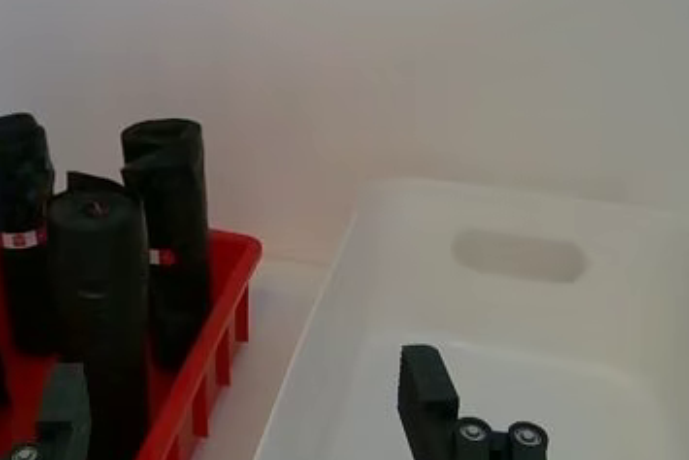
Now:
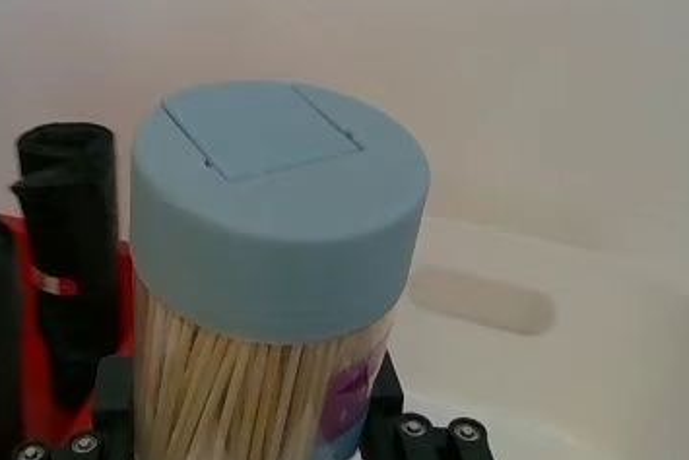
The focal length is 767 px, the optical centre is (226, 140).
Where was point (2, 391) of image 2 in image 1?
[133, 324]
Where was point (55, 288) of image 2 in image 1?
[156, 259]
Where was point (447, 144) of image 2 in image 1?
[480, 127]
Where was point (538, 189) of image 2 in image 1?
[563, 161]
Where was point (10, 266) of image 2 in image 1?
[137, 224]
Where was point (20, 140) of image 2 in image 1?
[123, 134]
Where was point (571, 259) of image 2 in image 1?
[595, 211]
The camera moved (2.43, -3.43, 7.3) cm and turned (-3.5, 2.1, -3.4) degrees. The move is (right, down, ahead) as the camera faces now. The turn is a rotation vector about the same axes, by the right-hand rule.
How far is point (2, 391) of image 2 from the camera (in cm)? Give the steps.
Match in image 1: (133, 324)
Lens distortion: small
Corrected for the turn = (133, 324) rotated by (3.5, -2.1, 3.4) degrees = (96, 269)
Shift in y = 269 - 391 = -122 px
Pixels from centre = 269 - 140 = 129 px
Depth = (focal length · move down - pixels from centre · move ahead) / shift = (767 · (-3.43) - 129 · 7.3) / (-122) = (-2630.81 - 941.7) / (-122) = -3572.51 / (-122) = 29.3 cm
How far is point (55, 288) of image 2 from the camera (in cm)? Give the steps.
Match in image 1: (156, 259)
Lens distortion: small
Corrected for the turn = (156, 259) rotated by (3.5, -2.1, 3.4) degrees = (123, 207)
Shift in y = 207 - 288 = -81 px
Pixels from centre = 207 - 140 = 67 px
Depth = (focal length · move down - pixels from centre · move ahead) / shift = (767 · (-3.43) - 67 · 7.3) / (-81) = (-2630.81 - 489.1) / (-81) = -3119.91 / (-81) = 38.5 cm
